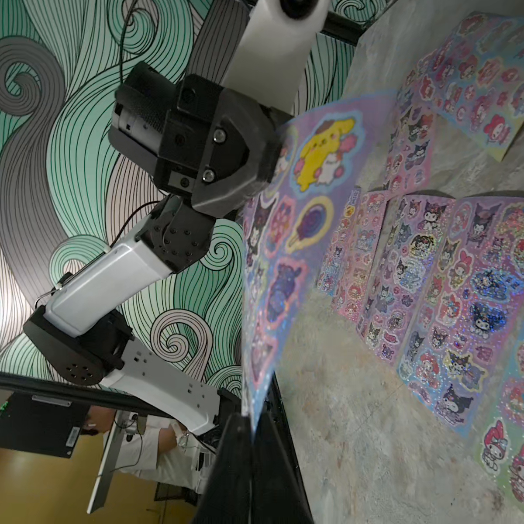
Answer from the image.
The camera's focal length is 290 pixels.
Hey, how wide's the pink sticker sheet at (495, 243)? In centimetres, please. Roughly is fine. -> It's about 7 cm across.
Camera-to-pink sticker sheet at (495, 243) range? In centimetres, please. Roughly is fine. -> Somewhere near 22 cm.
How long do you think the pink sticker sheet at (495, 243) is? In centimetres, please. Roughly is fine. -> Probably 16 cm.
